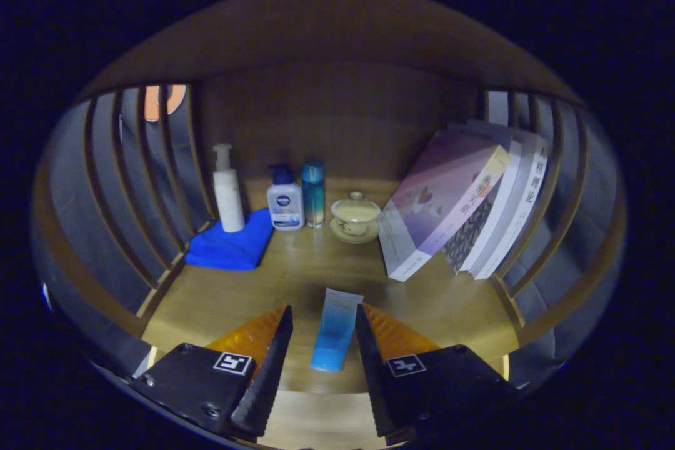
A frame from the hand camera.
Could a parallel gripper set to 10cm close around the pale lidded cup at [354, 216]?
Yes.
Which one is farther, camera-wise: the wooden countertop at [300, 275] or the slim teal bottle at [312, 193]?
The slim teal bottle.
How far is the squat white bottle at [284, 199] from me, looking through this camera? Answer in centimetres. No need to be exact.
33cm.
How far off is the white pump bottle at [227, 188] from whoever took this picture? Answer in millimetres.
308mm.
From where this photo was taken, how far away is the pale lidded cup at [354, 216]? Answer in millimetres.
309mm.
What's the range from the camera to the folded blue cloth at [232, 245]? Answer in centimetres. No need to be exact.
29cm.
